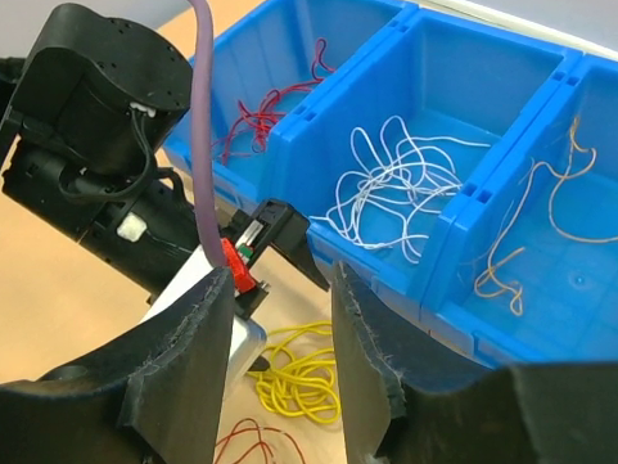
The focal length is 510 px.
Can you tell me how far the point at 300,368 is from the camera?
1.307 ft

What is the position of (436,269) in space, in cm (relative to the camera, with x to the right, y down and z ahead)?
(8.5, 2.5, 34.2)

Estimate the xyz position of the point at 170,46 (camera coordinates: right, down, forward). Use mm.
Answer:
(-67, -90, 240)

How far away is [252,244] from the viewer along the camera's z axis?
0.271 meters

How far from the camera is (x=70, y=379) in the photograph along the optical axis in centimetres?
6.8

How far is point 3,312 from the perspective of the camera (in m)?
0.477

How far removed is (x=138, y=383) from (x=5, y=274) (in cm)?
52.1

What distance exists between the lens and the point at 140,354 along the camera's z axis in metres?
0.083

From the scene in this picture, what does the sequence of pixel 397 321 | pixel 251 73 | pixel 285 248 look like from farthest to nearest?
pixel 251 73
pixel 285 248
pixel 397 321

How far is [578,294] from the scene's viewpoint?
397 mm

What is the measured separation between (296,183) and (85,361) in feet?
1.134

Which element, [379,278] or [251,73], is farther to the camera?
[251,73]

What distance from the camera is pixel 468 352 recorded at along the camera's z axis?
1.193ft

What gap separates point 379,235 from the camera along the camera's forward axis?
1.488 feet

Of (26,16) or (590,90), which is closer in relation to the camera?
(590,90)

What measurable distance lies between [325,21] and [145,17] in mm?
362

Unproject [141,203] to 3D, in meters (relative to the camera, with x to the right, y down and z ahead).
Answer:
(-0.090, -0.015, 0.270)

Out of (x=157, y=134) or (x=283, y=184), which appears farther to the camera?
(x=283, y=184)

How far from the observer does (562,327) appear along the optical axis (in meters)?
0.386

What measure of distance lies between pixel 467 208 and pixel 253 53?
305 millimetres

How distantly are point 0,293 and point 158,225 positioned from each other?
1.041 ft

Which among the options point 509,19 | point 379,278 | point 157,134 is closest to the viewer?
point 157,134

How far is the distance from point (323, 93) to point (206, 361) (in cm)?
34.2
